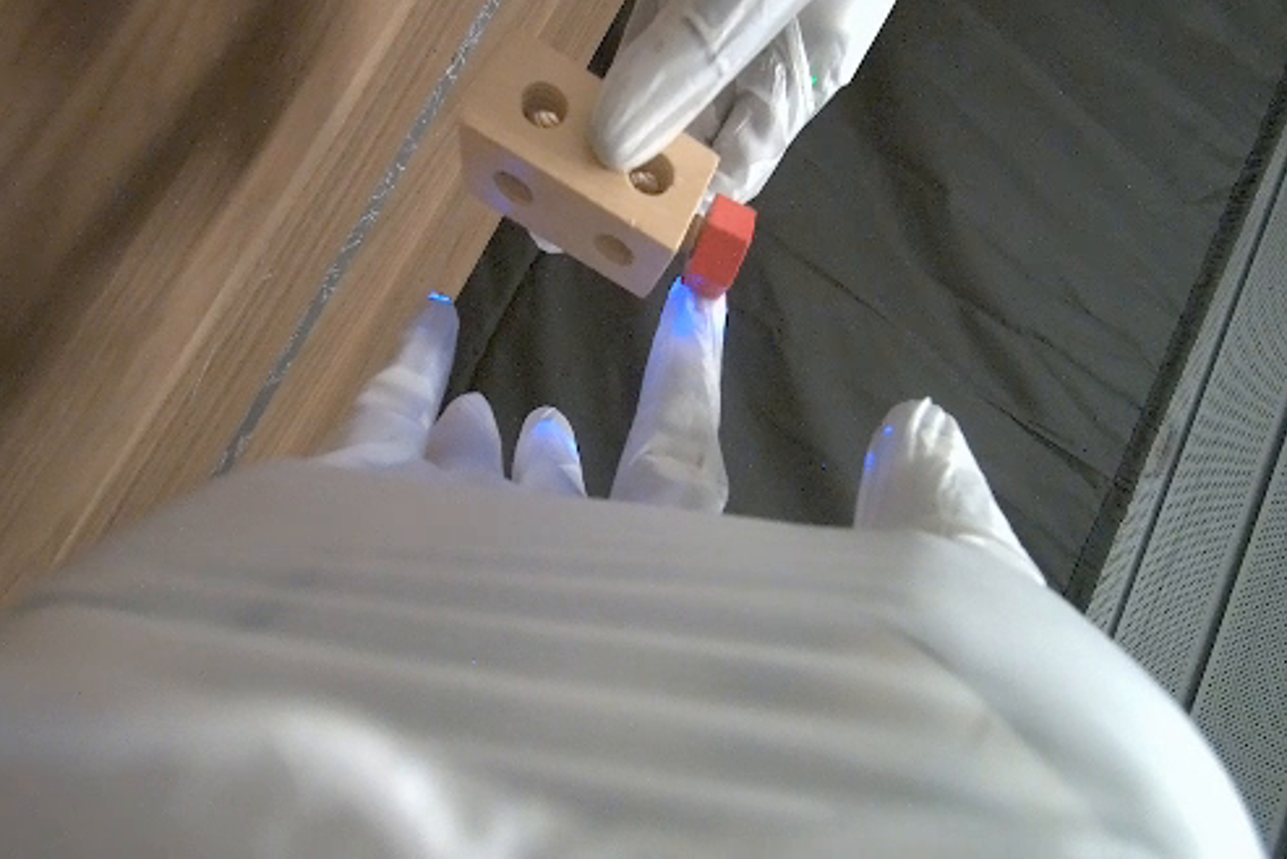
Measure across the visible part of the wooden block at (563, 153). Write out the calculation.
Physical size ≈ 5.9 cm
Edge pixels: (470, 87), (685, 239)
Apparent size = √((685 - 470)² + (239 - 87)²) = 263 px
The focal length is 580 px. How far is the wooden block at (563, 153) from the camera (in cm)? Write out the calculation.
Depth = focal length × physical size / apparent size = 580 × 5.9 / 263 = 13.0 cm
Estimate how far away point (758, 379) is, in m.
0.666
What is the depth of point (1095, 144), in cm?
75.7
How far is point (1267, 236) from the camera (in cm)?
150.6
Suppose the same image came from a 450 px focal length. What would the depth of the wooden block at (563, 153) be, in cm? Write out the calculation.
Depth = focal length × physical size / apparent size = 450 × 5.9 / 263 = 10.1 cm
